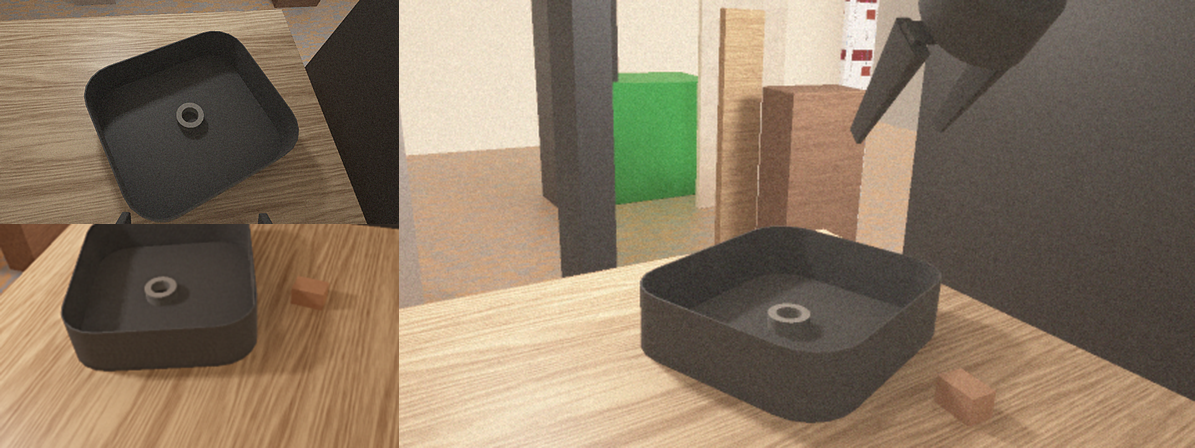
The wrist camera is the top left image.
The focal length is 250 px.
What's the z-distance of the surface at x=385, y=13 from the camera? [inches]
Relative to the camera, the surface at x=385, y=13 sits at a depth of 24.2 in.

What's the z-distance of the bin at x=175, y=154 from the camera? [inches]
Relative to the camera, the bin at x=175, y=154 sits at a depth of 18.2 in.

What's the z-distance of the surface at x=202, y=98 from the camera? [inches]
Relative to the camera, the surface at x=202, y=98 sits at a depth of 20.4 in.

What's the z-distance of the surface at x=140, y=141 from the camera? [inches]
Relative to the camera, the surface at x=140, y=141 sits at a depth of 18.3 in.

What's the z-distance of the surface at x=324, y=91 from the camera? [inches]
Relative to the camera, the surface at x=324, y=91 sits at a depth of 34.2 in.

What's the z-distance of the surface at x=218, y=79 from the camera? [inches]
Relative to the camera, the surface at x=218, y=79 sits at a depth of 21.3 in.

